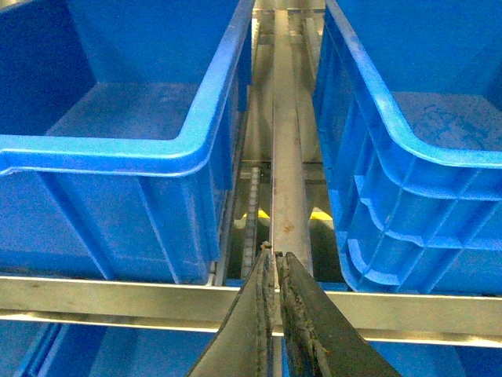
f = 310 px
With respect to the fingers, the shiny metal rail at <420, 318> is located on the right.
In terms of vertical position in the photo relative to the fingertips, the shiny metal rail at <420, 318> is further down.
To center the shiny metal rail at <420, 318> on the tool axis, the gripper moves 14.1 centimeters to the right and 16.3 centimeters down.
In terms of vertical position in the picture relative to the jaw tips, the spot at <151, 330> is further down.
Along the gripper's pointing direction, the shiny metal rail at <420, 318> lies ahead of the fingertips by 10.5 centimeters.
